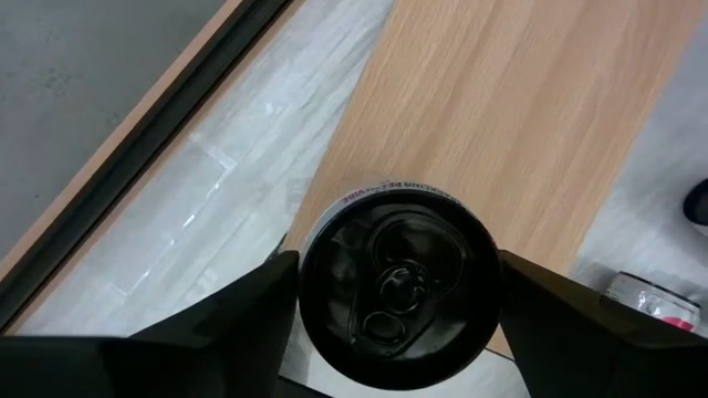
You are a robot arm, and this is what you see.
Which sits in front relative to the camera, the white canned beverage at pixel (399, 293) or the spot at pixel (259, 189)?

the white canned beverage at pixel (399, 293)

I need to know if the spot at pixel (141, 307) is closer than 60 centimeters to the camera. Write 1 for yes and 0 for no.

1

Tell me the distance from the camera to the spot at pixel (587, 154). (Unit: cm) No need to be exact.

25 centimeters

If you measured straight from the spot at pixel (141, 307) to the white canned beverage at pixel (399, 293) with a ruler, what would you get? (Unit: cm) No need to be exact.

28 centimeters

How far is the spot at pixel (538, 213) from the spot at pixel (259, 189)? (Unit: cm) No need to be exact.

21 centimeters

what depth is the spot at pixel (27, 205) at
(Unit: cm) No need to be exact.

108 centimeters

